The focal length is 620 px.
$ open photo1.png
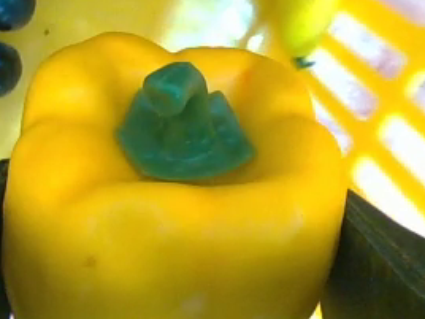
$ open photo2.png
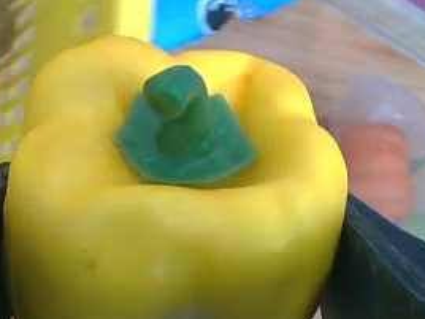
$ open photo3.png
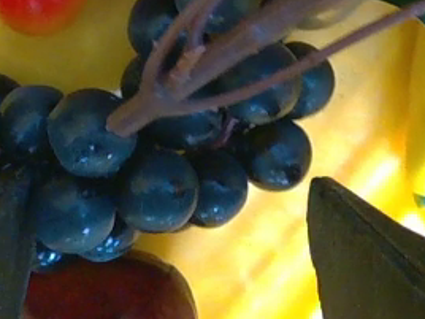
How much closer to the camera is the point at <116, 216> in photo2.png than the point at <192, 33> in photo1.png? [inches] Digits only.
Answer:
4.8
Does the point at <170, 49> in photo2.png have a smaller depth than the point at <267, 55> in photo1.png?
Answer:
no
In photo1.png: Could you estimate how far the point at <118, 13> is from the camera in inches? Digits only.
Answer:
8.2
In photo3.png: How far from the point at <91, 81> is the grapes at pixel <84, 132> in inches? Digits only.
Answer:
1.7
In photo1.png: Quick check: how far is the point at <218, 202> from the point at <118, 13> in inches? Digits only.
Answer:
5.0
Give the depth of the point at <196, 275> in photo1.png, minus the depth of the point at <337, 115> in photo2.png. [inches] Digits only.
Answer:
-17.7
